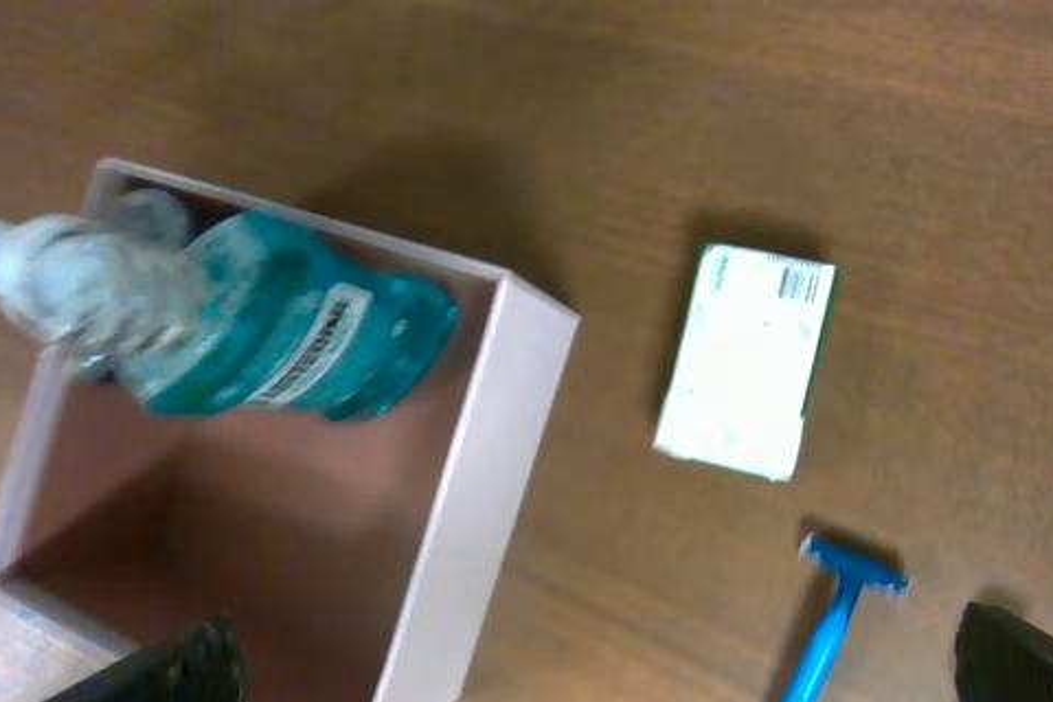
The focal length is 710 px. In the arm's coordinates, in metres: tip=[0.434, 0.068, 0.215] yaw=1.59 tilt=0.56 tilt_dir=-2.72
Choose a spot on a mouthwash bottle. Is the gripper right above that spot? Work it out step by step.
Mouthwash bottle: pixel (240, 321)
Spot straight below the gripper: (706, 515)
Offset right in the image ≈ -0.135 m
Offset up in the image ≈ 0.068 m
Image right, in the arm's axes = (cos(yaw), sin(yaw)) = (cos(1.59), sin(1.59)) = (-0.019, 1.000)
Image up, in the arm's axes = (-sin(yaw), cos(yaw)) = (-1.000, -0.019)
Move = offset right × image right + offset up × image up = -0.135 × (-0.019, 1.000) + 0.068 × (-1.000, -0.019) = (-0.065, -0.136) m
Target = tip + move = (0.434, 0.068) + (-0.065, -0.136) = (0.369, -0.068) m
Distance to move = √((-0.065)² + (-0.136)²) = 0.151 m
Lined up (within 0.02 m)? 0.151 ≥ 0.02, so no
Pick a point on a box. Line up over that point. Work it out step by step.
Box: pixel (297, 523)
Spot straight below the gripper: (706, 515)
Offset right in the image ≈ -0.207 m
Offset up in the image ≈ -0.010 m
Image right, in the arm's axes = (cos(yaw), sin(yaw)) = (cos(1.59), sin(1.59)) = (-0.019, 1.000)
Image up, in the arm's axes = (-sin(yaw), cos(yaw)) = (-1.000, -0.019)
Move = offset right × image right + offset up × image up = -0.207 × (-0.019, 1.000) + (-0.010) × (-1.000, -0.019) = (0.014, -0.207) m
Target = tip + move = (0.434, 0.068) + (0.014, -0.207) = (0.448, -0.139) m
Distance to move = √(0.014² + (-0.207)²) = 0.207 m
Lined up before the move (within 0.02 m)? 0.207 ≥ 0.02, so no
